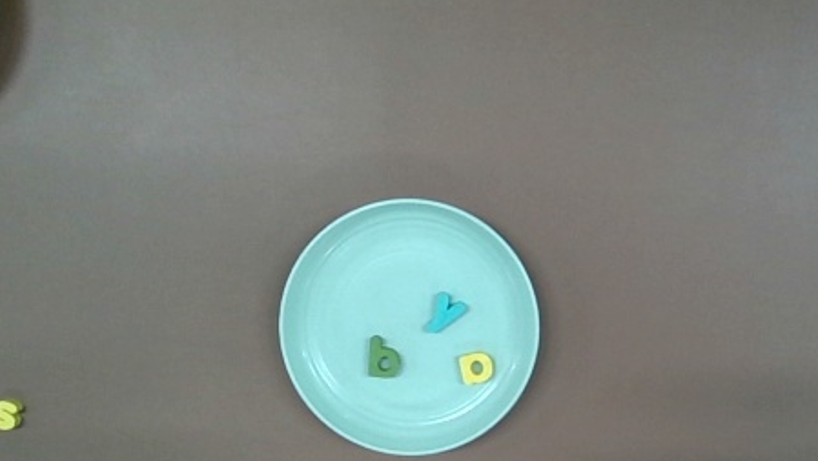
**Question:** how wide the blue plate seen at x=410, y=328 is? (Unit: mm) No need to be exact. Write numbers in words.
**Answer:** one hundred ninety-eight millimetres

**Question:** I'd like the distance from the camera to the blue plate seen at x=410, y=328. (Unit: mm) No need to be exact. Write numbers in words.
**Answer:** five hundred fifty-nine millimetres

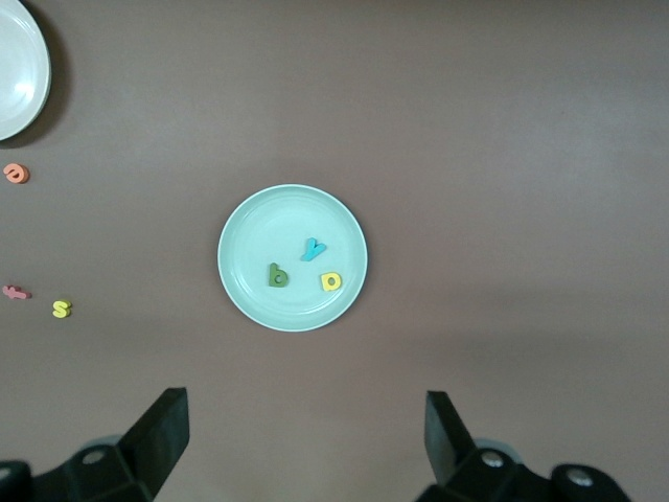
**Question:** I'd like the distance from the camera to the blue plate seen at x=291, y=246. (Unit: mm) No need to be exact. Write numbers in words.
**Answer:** five hundred fifty-five millimetres

